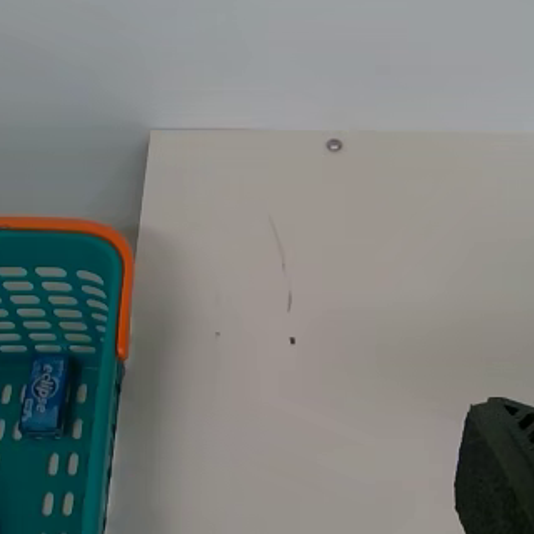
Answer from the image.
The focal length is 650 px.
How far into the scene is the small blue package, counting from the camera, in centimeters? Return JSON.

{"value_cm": 61.2}

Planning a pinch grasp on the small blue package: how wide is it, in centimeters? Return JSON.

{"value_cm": 4.1}

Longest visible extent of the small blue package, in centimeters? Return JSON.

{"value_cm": 7.9}

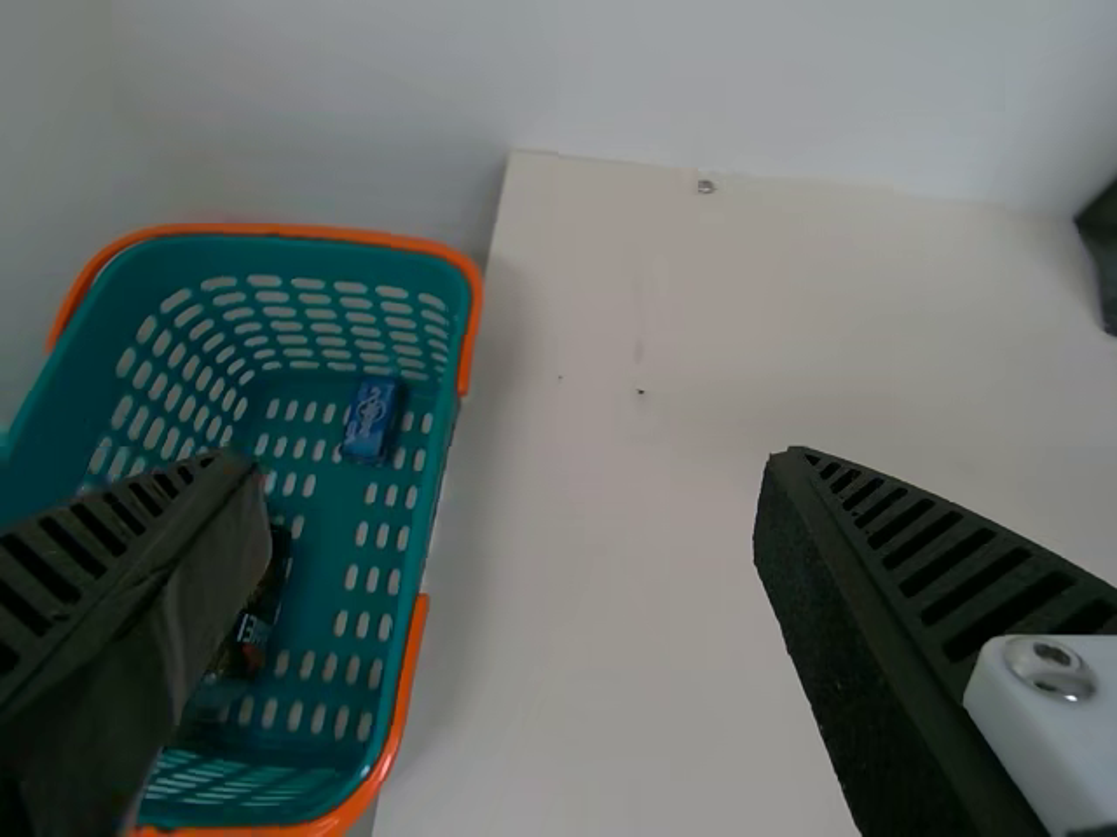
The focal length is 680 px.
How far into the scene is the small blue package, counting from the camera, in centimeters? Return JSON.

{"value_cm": 60.6}

